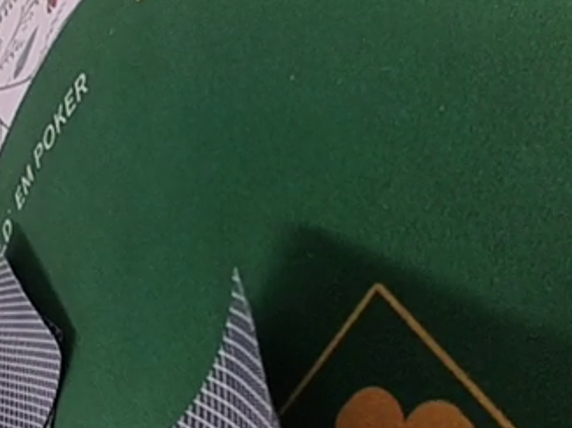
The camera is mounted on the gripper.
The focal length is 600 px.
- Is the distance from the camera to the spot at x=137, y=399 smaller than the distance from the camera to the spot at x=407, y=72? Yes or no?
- no
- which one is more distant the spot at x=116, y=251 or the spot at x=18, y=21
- the spot at x=18, y=21
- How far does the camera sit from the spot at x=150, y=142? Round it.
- 18 centimeters
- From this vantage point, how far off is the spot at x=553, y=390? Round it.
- 8 centimeters
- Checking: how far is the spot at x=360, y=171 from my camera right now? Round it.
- 12 centimeters
